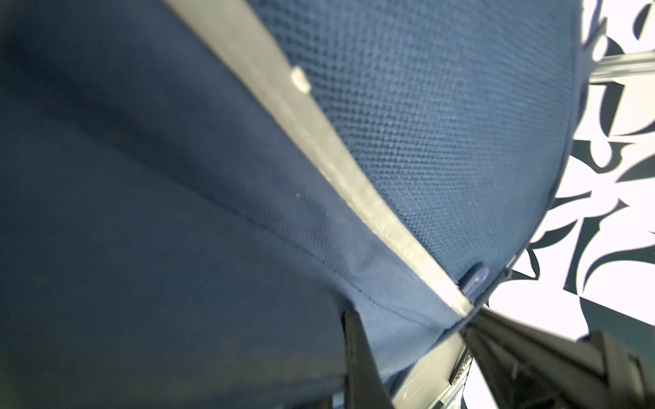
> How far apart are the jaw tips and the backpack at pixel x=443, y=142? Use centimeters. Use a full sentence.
The straight-line distance between the gripper tips and the backpack at pixel x=443, y=142 is 7.8 cm.
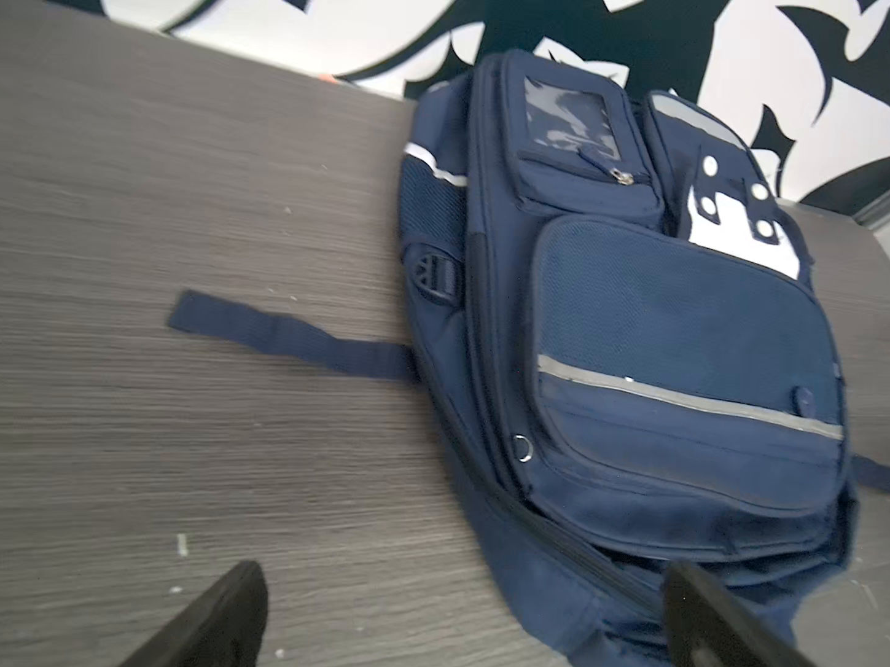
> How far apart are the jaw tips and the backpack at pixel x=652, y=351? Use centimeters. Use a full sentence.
The straight-line distance between the gripper tips and the backpack at pixel x=652, y=351 is 19.7 cm.
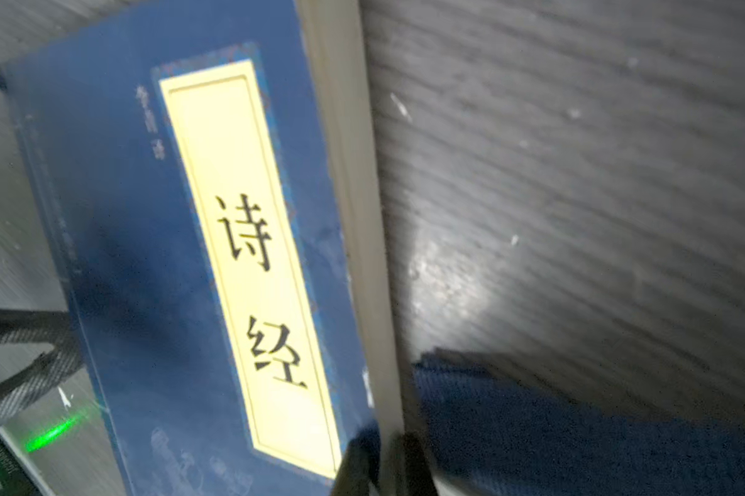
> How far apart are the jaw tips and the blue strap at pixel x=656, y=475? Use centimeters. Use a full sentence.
The straight-line distance between the gripper tips and the blue strap at pixel x=656, y=475 is 5.1 cm.
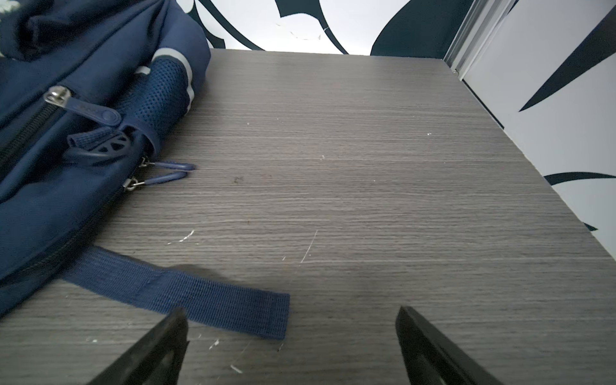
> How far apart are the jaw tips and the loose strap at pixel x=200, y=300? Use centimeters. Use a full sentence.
The straight-line distance between the gripper tips and the loose strap at pixel x=200, y=300 is 7.6 cm.
